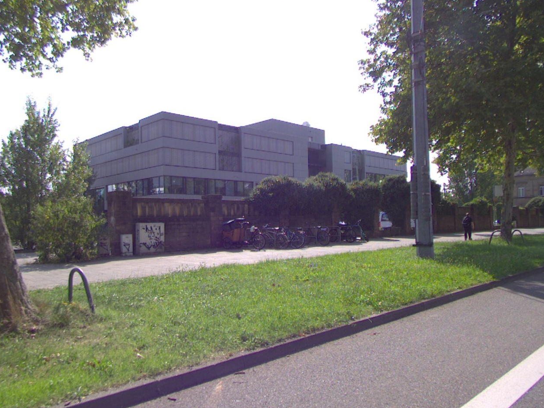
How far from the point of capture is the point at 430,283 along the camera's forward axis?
823 cm

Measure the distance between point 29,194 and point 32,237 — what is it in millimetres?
12534

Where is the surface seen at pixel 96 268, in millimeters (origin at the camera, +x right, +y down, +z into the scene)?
(-4888, 1737, 11578)

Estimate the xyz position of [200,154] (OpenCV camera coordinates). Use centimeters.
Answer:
(-1042, -699, 6239)

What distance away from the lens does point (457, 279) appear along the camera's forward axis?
8.94 meters

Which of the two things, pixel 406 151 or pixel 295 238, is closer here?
pixel 295 238

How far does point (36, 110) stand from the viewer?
25416 mm

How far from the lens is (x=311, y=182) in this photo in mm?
24913

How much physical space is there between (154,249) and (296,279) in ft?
29.5

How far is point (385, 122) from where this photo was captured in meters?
19.6

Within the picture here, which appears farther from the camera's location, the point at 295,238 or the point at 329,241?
the point at 329,241

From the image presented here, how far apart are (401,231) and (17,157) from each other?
85.3 feet

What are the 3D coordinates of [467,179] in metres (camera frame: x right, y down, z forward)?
(34.31, -4.05, 81.00)

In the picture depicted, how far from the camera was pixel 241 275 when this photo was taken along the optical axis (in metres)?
9.14

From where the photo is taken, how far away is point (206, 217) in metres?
19.2

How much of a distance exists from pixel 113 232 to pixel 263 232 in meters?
6.38

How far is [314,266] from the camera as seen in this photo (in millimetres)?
11250

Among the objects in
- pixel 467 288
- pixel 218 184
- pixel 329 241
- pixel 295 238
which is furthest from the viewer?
pixel 218 184

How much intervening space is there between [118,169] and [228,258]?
57.1 metres

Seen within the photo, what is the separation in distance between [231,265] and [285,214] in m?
12.2

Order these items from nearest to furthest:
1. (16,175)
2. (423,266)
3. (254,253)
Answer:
(423,266) → (254,253) → (16,175)

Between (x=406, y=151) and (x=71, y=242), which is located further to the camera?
(x=406, y=151)

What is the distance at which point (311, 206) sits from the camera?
24.6m
